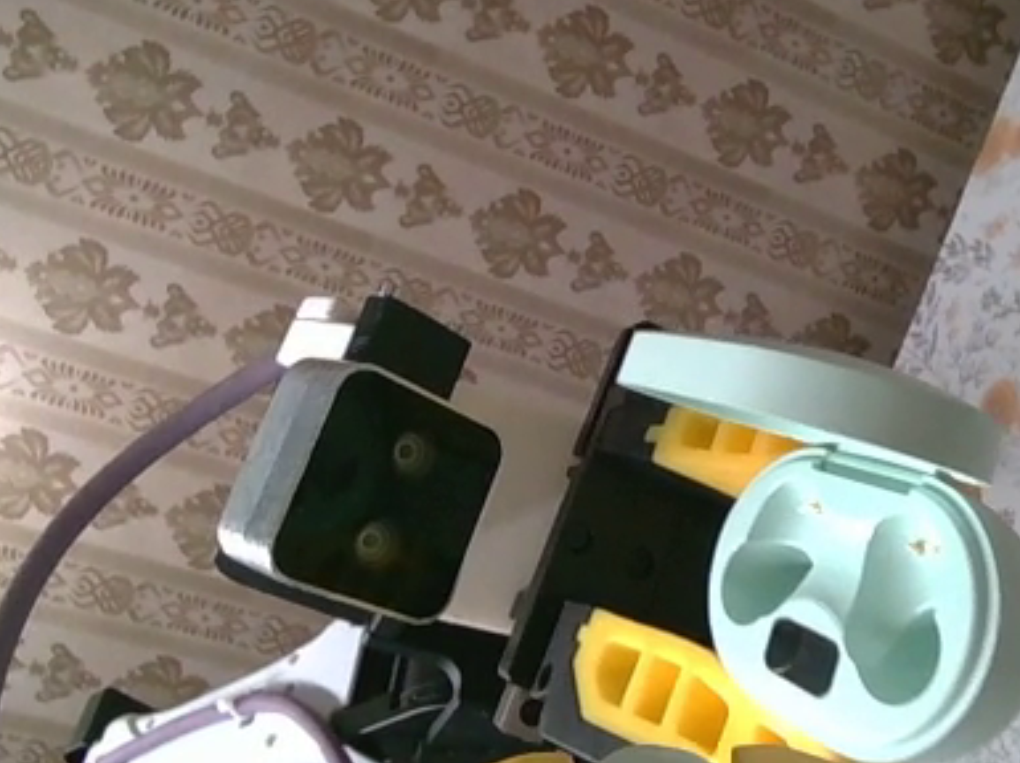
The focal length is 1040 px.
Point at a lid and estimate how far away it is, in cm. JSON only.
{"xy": [812, 396], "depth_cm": 12.9}
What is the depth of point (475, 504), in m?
0.206
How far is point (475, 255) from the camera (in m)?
0.773
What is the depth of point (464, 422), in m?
0.204
